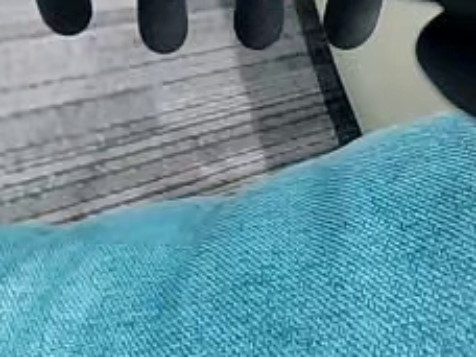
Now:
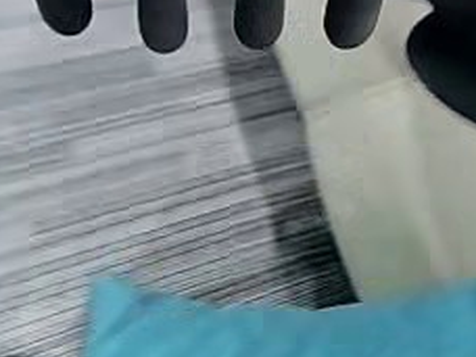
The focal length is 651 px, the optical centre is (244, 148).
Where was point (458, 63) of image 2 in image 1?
on the gripper
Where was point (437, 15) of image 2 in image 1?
on the gripper
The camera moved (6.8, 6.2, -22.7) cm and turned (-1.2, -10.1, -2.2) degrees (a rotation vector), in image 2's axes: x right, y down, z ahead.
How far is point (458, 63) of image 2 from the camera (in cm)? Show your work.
Match in image 1: it moves with the camera, so can't triangulate
Depth by eye ≈ 7.0 cm
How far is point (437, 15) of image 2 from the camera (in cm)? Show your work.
Match in image 1: it moves with the camera, so can't triangulate
Depth by eye ≈ 7.5 cm
